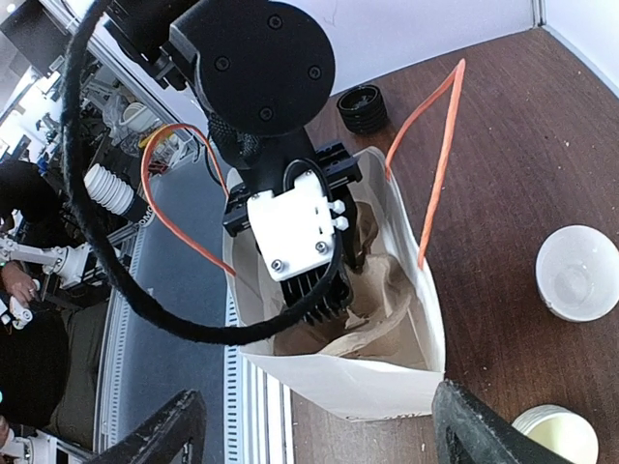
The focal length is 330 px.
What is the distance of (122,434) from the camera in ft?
1.765

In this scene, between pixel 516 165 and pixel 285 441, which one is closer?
pixel 285 441

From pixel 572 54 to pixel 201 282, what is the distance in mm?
936

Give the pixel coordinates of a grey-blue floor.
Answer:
[189,314]

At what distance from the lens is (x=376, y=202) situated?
0.277 meters

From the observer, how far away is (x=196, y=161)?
2.900 ft

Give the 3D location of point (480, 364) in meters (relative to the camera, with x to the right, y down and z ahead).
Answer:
(0.207, 0.169, 0.350)

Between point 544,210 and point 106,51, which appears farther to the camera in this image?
point 106,51

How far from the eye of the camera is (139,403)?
1.830 feet

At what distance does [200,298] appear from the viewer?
2.023ft

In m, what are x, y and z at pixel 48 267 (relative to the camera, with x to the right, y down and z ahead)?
(-0.873, 0.124, 0.830)

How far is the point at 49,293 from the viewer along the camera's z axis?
856mm

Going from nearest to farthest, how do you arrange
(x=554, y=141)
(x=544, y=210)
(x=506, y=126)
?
1. (x=544, y=210)
2. (x=554, y=141)
3. (x=506, y=126)

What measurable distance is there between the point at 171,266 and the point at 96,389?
15.99 inches

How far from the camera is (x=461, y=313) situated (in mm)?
394

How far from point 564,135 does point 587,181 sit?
0.321 feet

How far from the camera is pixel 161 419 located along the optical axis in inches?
2.67

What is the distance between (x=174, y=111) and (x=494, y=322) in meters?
0.876
